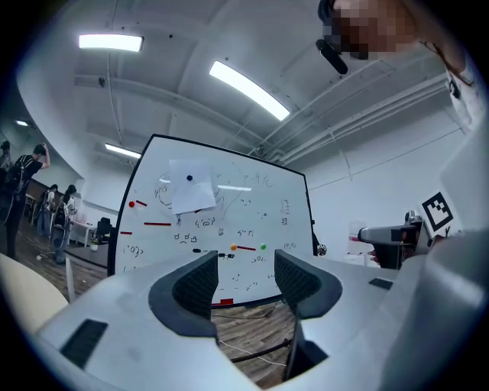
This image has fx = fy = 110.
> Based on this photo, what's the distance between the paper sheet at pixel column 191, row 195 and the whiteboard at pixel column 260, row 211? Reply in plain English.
Close to 39.6 cm.
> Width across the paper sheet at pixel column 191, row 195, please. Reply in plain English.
Best guess: 21.1 cm.
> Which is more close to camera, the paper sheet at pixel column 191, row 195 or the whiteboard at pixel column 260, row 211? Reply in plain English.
It looks like the paper sheet is nearer.
